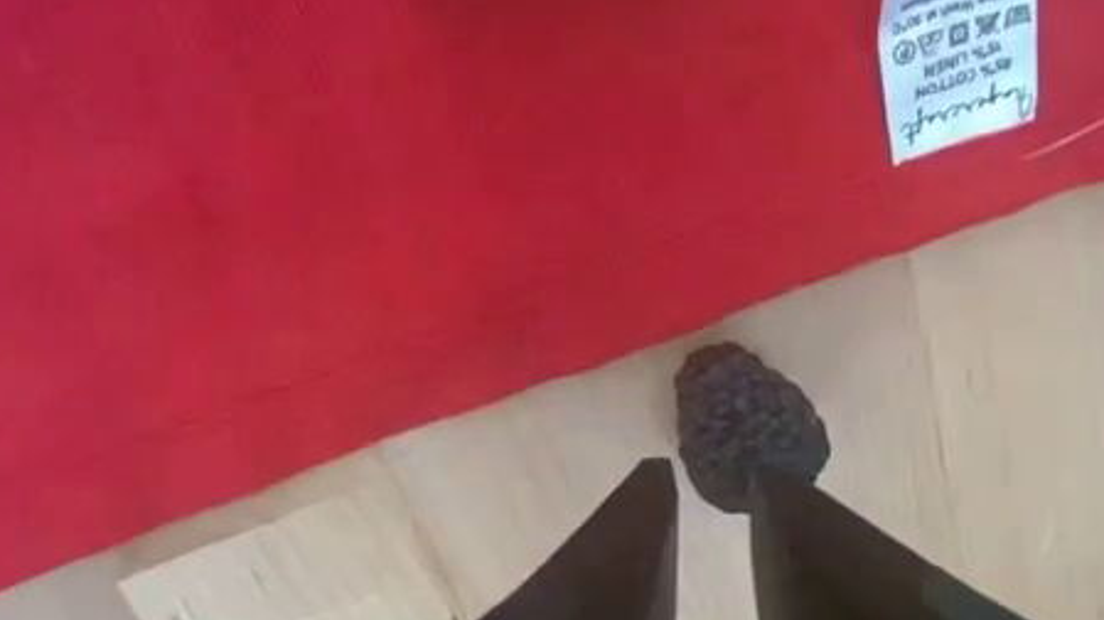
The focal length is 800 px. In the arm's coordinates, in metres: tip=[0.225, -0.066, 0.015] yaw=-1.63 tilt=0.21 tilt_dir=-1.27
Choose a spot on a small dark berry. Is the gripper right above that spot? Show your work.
Small dark berry: at (748, 424)
Spot straight below the gripper: (691, 473)
Gap right in the picture: about 0.009 m
Gap up in the picture: about 0.007 m
Picture right, in the arm's axes = (cos(yaw), sin(yaw)) = (cos(-1.63), sin(-1.63)) = (-0.059, -0.998)
Picture up, in the arm's axes = (-sin(yaw), cos(yaw)) = (0.998, -0.059)
Move = gap right * picture right + gap up * picture up = 0.009 * (-0.059, -0.998) + 0.007 * (0.998, -0.059) = (0.006, -0.009) m
Target = tip + move = (0.225, -0.066) + (0.006, -0.009) = (0.231, -0.075) m
Length of the move = sqrt(0.006^2 + (-0.009)^2) = 0.011 m
Lined up (within 0.02 m)? 0.011 < 0.02, so yes
